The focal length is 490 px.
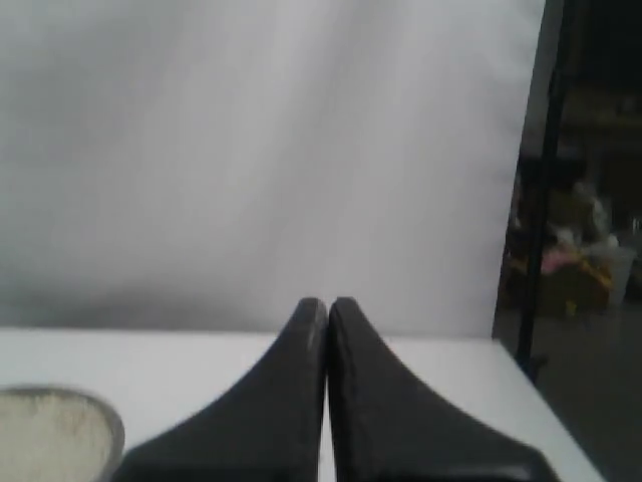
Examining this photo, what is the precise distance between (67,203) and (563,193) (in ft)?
10.18

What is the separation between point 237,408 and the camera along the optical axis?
7.0 centimetres

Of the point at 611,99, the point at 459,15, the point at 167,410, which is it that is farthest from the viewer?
the point at 611,99

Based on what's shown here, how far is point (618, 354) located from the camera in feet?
7.54

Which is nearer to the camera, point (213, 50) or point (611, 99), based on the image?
point (213, 50)

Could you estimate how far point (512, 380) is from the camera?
633mm

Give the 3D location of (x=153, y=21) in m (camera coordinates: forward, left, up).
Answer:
(0.684, 0.228, 0.273)

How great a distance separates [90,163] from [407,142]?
458 millimetres

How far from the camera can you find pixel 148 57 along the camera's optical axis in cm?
69.2

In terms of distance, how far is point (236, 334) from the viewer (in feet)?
2.36

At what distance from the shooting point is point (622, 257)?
297.4 cm

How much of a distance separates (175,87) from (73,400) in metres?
0.42

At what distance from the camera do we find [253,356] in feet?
2.17

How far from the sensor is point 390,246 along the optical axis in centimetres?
72.0

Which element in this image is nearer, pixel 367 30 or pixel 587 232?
pixel 367 30

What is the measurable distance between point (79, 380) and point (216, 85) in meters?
0.42

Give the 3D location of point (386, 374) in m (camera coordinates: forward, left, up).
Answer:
(0.084, -0.011, -0.026)

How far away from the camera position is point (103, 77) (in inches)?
27.55

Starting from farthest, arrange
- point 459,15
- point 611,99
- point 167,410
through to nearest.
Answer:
1. point 611,99
2. point 459,15
3. point 167,410

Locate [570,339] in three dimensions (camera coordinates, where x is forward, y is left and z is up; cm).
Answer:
(243.7, -122.0, -58.2)

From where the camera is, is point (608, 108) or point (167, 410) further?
point (608, 108)

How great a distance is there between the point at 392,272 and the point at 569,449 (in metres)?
0.31

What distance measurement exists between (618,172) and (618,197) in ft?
0.52
